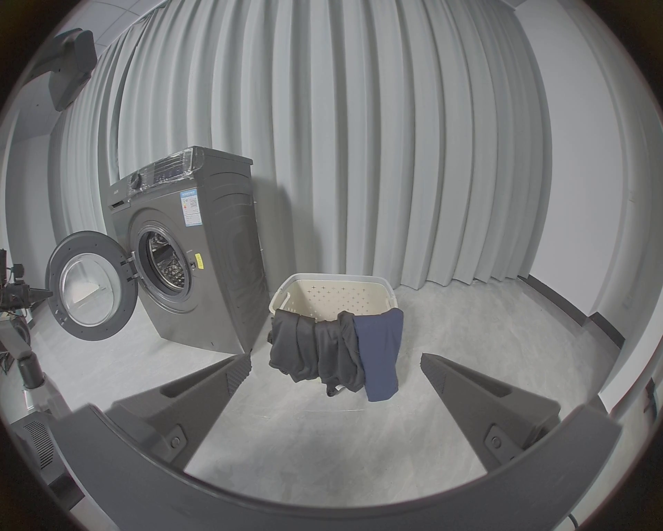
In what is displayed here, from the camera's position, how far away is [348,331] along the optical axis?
0.440m

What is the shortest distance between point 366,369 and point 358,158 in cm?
95.9

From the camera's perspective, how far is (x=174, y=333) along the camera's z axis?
68.8 cm

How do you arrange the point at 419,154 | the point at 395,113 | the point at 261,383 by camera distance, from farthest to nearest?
1. the point at 419,154
2. the point at 395,113
3. the point at 261,383

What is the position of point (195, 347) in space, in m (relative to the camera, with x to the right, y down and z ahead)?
(-0.688, 0.416, 0.722)

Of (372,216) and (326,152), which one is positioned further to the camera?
(372,216)

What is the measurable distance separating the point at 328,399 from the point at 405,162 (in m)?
1.170

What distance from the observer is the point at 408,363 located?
673mm

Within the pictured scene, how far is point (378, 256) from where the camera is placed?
1.145 m

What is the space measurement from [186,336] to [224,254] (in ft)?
1.654

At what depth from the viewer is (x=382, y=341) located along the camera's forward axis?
0.427 m

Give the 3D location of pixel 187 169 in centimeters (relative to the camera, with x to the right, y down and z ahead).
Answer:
(-41.2, -27.3, 38.9)

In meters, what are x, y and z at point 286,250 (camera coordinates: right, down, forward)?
(-0.289, -0.092, 1.128)

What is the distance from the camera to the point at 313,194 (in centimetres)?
102.1

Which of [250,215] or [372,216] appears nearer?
[250,215]

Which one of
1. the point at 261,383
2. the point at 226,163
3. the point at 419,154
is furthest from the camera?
the point at 419,154

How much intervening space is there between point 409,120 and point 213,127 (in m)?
1.133

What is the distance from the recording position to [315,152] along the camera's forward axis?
0.907 metres

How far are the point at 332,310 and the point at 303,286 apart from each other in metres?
0.161

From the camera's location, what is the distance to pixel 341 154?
0.867 metres

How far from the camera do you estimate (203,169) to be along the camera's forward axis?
0.429m

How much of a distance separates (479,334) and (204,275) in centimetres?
128.1

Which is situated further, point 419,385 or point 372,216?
point 372,216
